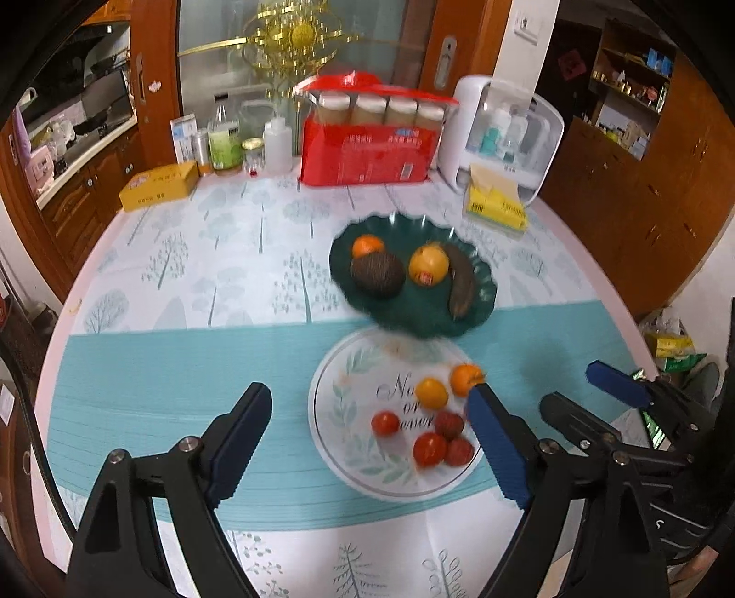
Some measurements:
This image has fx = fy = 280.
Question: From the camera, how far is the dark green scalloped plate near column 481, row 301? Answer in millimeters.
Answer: 370 millimeters.

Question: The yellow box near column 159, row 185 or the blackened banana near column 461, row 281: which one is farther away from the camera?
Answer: The yellow box.

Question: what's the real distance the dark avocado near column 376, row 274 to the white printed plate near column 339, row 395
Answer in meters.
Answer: 0.143 meters.

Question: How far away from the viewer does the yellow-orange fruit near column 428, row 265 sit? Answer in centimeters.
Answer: 35.7 centimeters.

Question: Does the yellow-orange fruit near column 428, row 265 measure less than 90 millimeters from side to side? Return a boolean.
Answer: True

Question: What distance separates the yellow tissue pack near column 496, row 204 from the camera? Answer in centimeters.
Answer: 49.1 centimeters.

